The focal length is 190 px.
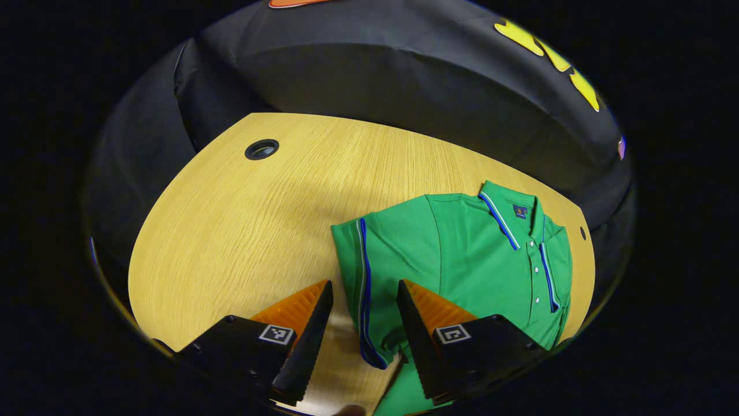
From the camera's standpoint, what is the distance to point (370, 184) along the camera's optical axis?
209 millimetres

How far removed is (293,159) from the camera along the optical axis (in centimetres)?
21.8

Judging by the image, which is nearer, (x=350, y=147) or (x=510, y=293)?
(x=510, y=293)

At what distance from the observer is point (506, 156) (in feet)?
0.975

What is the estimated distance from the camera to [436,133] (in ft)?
0.988

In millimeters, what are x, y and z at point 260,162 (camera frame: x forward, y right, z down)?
(206, -142, -72)

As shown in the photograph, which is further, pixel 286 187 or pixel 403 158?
pixel 403 158

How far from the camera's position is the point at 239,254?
132mm

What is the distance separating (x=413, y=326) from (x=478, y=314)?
0.094 metres

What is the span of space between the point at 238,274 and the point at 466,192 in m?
0.288

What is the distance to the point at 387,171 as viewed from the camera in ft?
0.747

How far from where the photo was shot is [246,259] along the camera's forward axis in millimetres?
131

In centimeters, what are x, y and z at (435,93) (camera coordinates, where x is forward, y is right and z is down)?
(23.2, 11.0, -21.9)

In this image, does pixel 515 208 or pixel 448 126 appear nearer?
pixel 515 208

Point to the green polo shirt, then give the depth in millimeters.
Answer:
(462, 260), 163 millimeters

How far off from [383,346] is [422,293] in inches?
2.40

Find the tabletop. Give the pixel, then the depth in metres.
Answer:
(242,230), 0.147 metres

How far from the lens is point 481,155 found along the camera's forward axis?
1.016ft

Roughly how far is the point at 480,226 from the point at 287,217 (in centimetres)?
21.4
